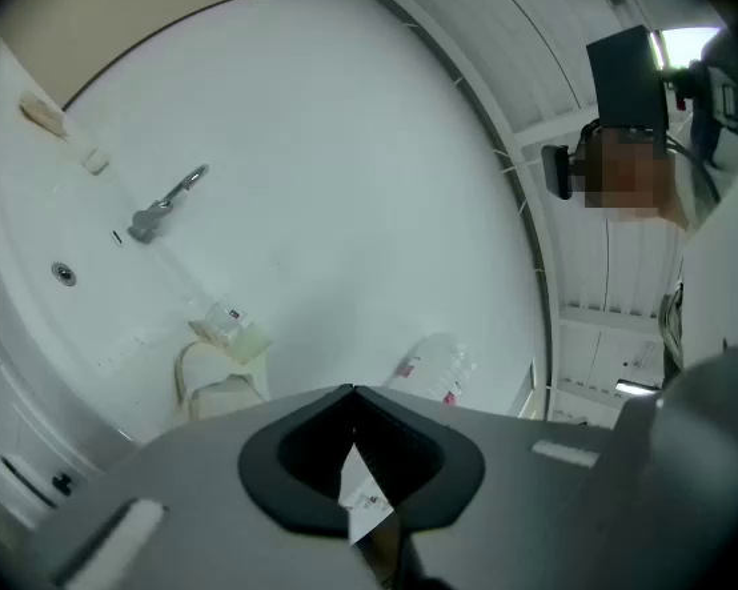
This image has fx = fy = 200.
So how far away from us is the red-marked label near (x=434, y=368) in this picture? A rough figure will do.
70 cm.
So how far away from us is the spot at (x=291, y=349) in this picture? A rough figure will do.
59 cm.
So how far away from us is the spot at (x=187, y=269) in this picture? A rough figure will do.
42 cm.
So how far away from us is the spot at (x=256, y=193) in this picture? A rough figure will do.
49 cm.
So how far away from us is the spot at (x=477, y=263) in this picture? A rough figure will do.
104 cm.
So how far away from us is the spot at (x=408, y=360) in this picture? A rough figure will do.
84 cm.
